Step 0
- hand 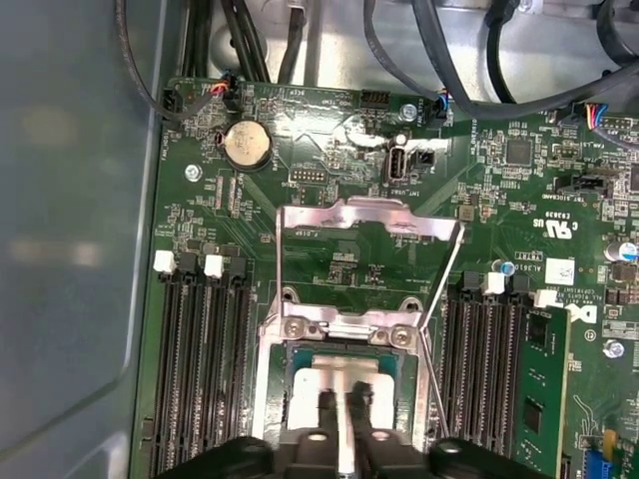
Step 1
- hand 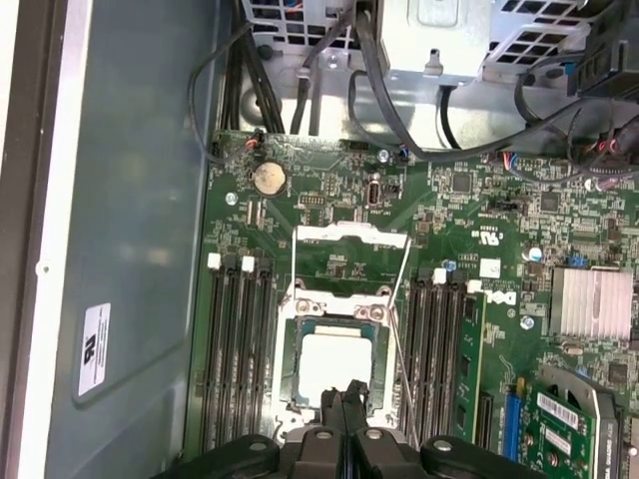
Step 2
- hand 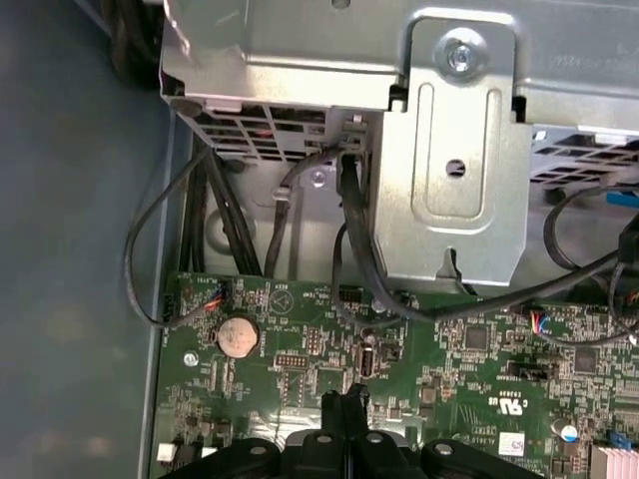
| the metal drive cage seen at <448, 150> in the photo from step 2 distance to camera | 0.126 m. |
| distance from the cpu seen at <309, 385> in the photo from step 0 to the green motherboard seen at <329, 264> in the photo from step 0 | 0.053 m. |
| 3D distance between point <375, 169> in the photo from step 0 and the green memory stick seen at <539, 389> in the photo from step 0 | 0.114 m. |
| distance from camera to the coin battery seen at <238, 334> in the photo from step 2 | 0.199 m. |
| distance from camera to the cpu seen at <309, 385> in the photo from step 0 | 0.168 m. |
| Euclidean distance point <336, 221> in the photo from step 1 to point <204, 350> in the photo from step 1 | 0.118 m. |
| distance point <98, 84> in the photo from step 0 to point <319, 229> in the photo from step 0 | 0.099 m. |
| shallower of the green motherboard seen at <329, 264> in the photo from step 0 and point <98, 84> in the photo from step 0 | Point <98, 84> in the photo from step 0. |
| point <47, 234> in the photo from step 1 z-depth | 0.102 m. |
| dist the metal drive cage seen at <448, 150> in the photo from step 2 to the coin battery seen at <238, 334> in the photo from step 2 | 0.134 m. |
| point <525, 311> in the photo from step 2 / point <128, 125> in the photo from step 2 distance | 0.200 m. |
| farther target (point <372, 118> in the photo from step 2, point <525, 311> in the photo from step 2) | Point <525, 311> in the photo from step 2. |
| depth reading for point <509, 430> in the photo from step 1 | 0.247 m. |
